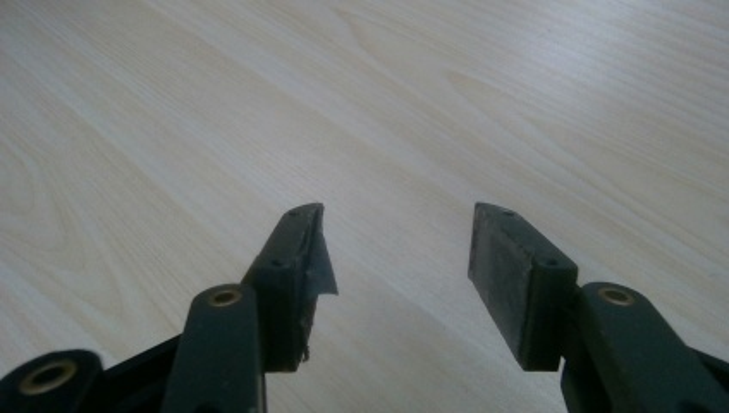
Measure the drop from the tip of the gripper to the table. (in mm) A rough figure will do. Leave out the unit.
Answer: 54
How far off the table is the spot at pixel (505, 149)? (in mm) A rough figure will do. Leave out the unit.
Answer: 0
